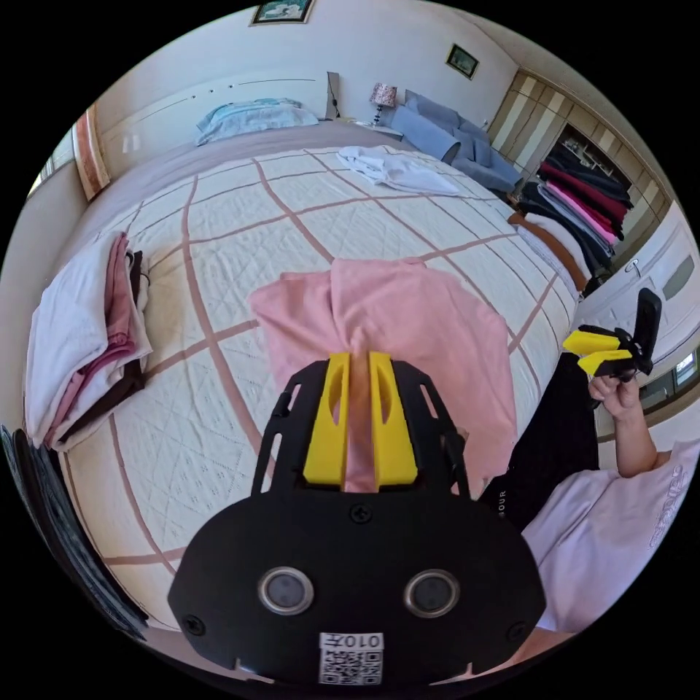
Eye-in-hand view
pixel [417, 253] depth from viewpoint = 37 centimeters.
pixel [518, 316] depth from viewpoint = 36 centimeters.
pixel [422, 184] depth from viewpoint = 51 centimeters.
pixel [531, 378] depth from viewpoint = 31 centimeters.
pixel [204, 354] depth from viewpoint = 23 centimeters.
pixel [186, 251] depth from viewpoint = 28 centimeters.
